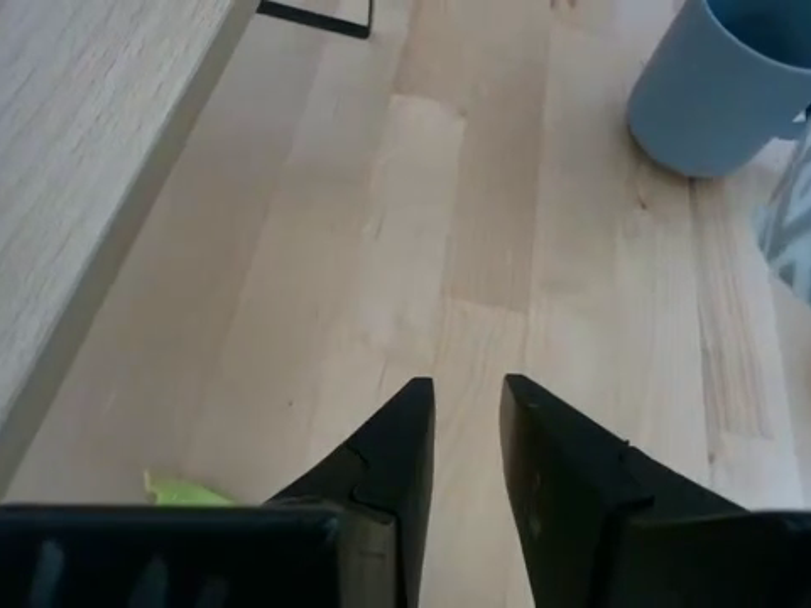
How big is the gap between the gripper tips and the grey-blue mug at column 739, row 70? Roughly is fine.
roughly 25 centimetres
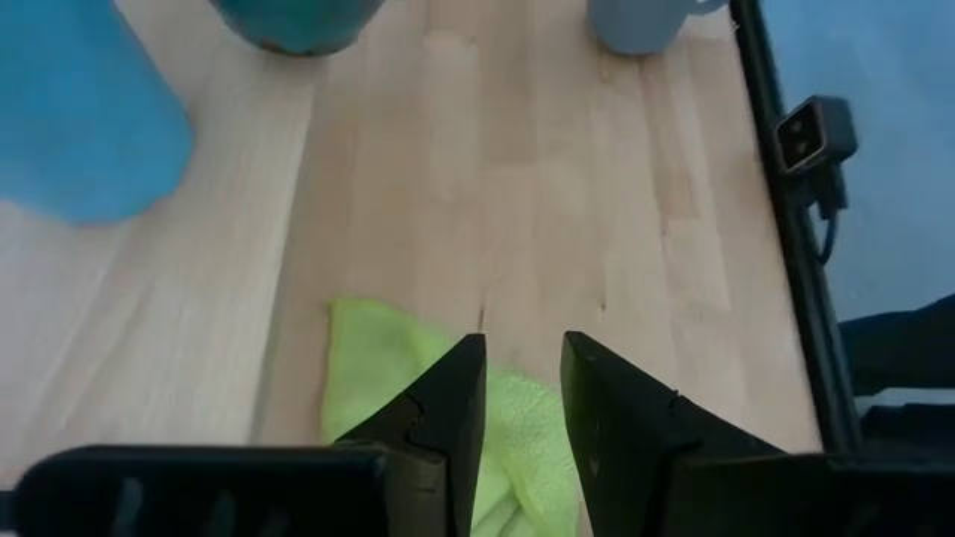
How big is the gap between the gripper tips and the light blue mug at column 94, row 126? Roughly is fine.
roughly 16 centimetres
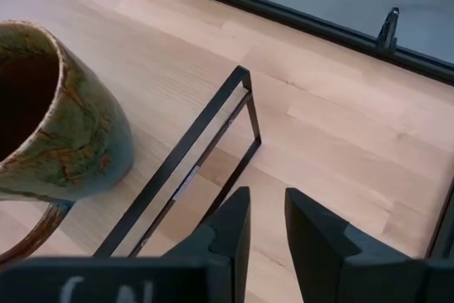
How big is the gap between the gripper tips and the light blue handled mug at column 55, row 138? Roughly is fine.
roughly 12 centimetres
